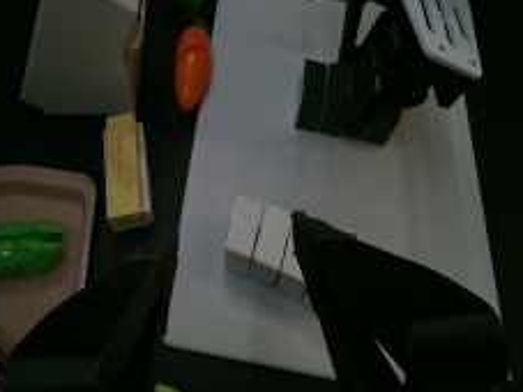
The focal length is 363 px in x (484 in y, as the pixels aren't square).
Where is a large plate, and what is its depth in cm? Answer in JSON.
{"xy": [28, 310], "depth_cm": 28.4}
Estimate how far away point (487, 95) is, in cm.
37.9
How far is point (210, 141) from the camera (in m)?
0.346
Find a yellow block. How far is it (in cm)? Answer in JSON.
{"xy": [132, 171], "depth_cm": 29.9}
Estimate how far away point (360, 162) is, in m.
0.344
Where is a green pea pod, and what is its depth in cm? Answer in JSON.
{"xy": [1, 245], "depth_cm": 27.7}
